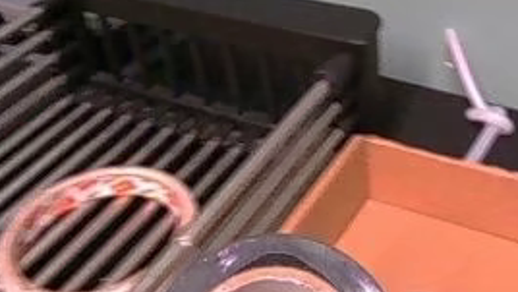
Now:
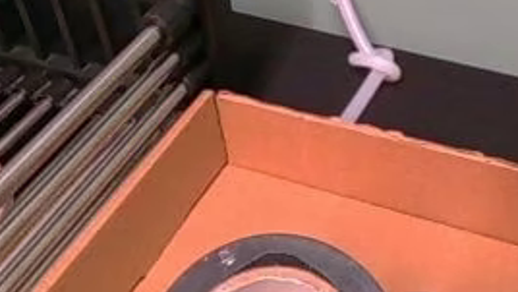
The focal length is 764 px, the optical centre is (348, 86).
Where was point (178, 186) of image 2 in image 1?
[334, 213]
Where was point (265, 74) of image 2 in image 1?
[395, 125]
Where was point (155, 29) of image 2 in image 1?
[326, 83]
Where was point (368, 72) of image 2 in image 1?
[483, 125]
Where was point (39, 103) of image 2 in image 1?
[207, 142]
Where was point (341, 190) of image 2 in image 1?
[467, 223]
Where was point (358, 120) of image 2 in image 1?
[477, 166]
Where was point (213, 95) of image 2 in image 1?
[362, 139]
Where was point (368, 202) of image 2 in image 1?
[490, 233]
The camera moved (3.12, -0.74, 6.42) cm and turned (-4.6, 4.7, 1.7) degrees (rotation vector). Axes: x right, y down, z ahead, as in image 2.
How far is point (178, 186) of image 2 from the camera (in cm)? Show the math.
Match in image 1: (334, 213)
Lens distortion: small
With the camera's turn undone = (334, 213) rotated by (4.6, -4.7, -1.7) degrees = (274, 152)
Parallax in x = 274 - 178 = 96 px
Pixels from centre = 274 - 348 = -74 px
Depth = (focal length * move right - pixels from centre * move ahead) / parallax = (764 * 3.12 - (-74) * 6.42) / 96 = (2383.68 - (-475.08)) / 96 = 2858.76 / 96 = 29.8 cm
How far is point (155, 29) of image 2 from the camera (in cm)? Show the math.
Match in image 1: (326, 83)
Lens distortion: small
With the camera's turn undone = (326, 83) rotated by (4.6, -4.7, -1.7) degrees = (262, 23)
Parallax in x = 262 - 155 = 107 px
Pixels from centre = 262 - 348 = -86 px
Depth = (focal length * move right - pixels from centre * move ahead) / parallax = (764 * 3.12 - (-86) * 6.42) / 107 = (2383.68 - (-552.12)) / 107 = 2935.8 / 107 = 27.4 cm
